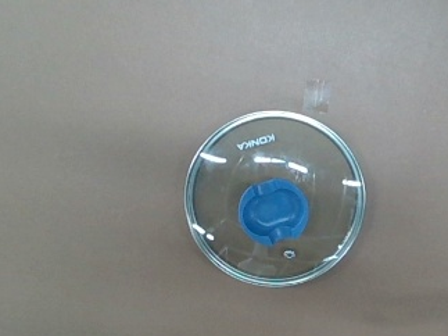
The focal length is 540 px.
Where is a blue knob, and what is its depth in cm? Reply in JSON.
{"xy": [275, 207], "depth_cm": 46.8}
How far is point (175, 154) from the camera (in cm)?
51.3
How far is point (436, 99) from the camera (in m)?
0.504
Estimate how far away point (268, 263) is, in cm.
52.6
